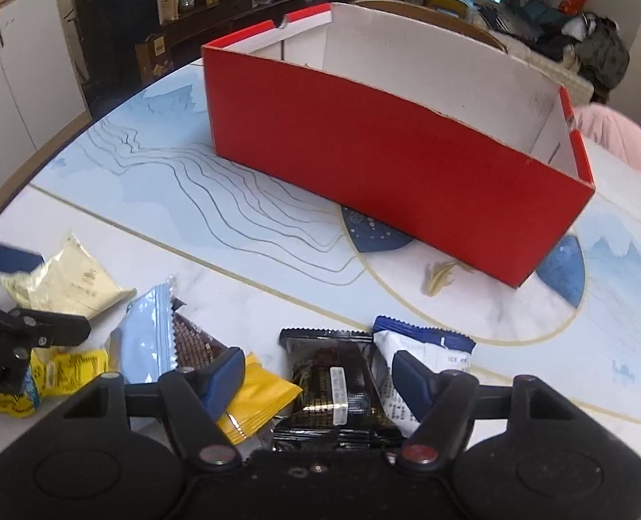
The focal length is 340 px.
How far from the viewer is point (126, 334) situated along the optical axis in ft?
0.43

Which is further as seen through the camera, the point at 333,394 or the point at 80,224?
the point at 80,224

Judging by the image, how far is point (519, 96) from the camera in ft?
0.97

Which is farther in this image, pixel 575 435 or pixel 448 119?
pixel 448 119

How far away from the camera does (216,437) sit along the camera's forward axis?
6.0 cm

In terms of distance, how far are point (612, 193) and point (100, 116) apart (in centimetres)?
231.7

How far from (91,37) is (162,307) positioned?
2322 mm

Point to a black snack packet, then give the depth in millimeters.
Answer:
(337, 391), 145 millimeters

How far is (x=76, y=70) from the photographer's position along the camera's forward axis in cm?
139.8

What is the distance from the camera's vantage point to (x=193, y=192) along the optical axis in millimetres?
267

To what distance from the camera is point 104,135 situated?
12.50 inches

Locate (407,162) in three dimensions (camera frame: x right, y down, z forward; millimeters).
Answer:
(54, -61, 203)

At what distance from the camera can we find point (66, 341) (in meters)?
0.14

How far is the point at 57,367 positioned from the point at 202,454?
17.9 centimetres

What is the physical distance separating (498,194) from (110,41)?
7.549ft

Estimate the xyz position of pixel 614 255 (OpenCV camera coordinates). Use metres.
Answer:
(0.320, -0.010, 0.271)

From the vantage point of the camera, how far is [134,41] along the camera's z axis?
5.426 ft

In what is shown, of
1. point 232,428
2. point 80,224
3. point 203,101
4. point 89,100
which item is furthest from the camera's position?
point 89,100

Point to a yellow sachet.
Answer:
(258, 400)
